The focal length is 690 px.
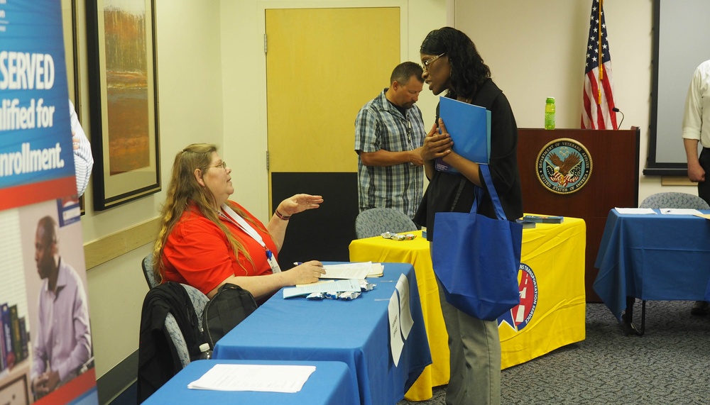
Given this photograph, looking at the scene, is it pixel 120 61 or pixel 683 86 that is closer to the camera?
pixel 120 61

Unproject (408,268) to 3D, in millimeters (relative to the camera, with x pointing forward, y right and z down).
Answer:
(2771, 216, 266)

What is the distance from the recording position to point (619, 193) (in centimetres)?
483

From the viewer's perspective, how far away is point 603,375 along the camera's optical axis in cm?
358

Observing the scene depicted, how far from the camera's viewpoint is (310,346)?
70.7 inches

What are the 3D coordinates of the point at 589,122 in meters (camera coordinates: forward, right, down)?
(5.64, 1.92, -0.66)

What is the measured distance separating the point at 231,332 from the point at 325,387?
1.69 feet

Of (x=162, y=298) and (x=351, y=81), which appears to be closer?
(x=162, y=298)

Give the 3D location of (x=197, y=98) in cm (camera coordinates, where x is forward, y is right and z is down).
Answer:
(467, -107, -70)

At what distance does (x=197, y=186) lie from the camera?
2.65 metres

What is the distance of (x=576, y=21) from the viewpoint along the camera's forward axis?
5.92 meters

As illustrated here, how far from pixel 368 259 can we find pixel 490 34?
11.4 feet

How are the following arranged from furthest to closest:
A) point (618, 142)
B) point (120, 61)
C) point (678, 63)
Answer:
point (678, 63) → point (618, 142) → point (120, 61)

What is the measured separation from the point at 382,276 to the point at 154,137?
1.90 m

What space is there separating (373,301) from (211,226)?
0.73 m

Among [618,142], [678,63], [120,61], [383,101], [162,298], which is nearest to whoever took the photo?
[162,298]

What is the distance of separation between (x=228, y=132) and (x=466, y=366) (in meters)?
3.33

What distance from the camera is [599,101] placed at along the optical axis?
18.3 ft

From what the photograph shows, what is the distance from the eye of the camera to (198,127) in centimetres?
470

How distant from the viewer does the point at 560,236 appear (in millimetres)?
3789

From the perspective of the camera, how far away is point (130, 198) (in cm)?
356

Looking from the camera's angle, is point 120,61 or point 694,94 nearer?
point 120,61

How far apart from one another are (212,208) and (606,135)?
320cm
